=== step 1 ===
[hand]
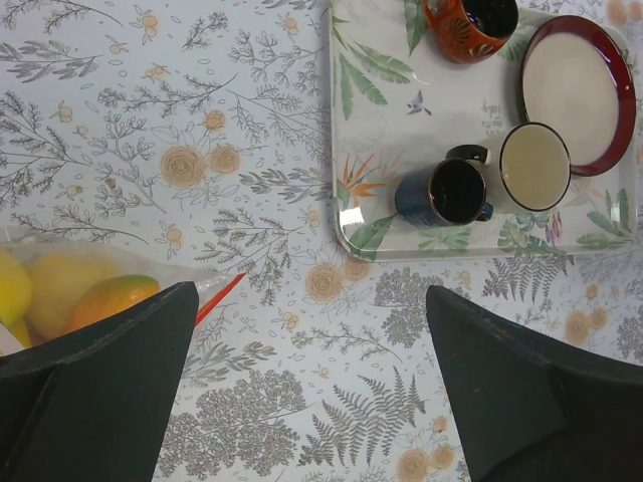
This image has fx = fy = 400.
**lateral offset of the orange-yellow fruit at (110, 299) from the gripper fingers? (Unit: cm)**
left: 13.5

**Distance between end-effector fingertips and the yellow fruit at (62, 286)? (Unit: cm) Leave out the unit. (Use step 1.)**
21.8

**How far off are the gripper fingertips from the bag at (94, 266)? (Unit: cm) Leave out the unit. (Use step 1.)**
22.6

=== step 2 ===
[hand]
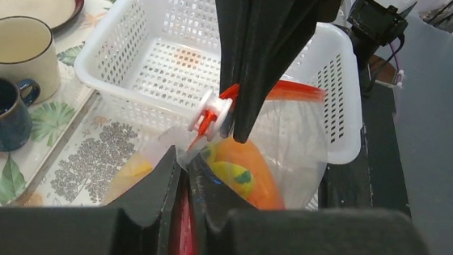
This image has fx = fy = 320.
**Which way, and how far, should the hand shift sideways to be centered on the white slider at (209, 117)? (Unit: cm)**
right: 1.1

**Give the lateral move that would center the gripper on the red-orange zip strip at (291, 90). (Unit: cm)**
right: 6.5

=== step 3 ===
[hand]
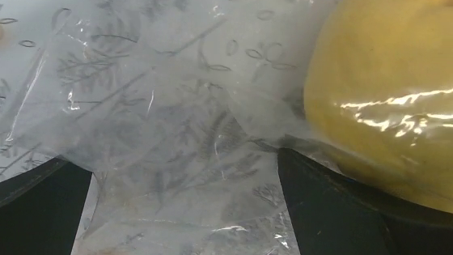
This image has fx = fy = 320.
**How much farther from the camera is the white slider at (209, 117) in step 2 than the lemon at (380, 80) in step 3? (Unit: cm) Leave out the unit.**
4.8

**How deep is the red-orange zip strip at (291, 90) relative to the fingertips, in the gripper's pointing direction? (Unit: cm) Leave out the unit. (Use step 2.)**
5.6

